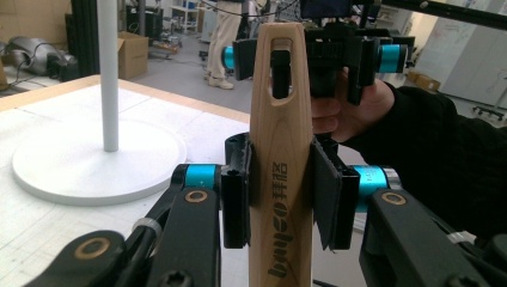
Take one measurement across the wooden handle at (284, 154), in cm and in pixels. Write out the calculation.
True size ≈ 1.7 cm
Endpoints: (256, 154), (309, 154)
Size in pixels = 309 - 256 = 53 px
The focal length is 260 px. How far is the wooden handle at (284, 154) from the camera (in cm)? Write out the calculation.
Distance from the camera = focal length × true size / size in pixels = 260 × 1.7 / 53 = 8.3 cm
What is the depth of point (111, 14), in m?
0.285
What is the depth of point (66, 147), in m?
0.344
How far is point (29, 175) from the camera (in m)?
0.287
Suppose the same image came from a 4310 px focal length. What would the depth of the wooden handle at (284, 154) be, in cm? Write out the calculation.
Distance from the camera = focal length × true size / size in pixels = 4310 × 1.7 / 53 = 138.2 cm
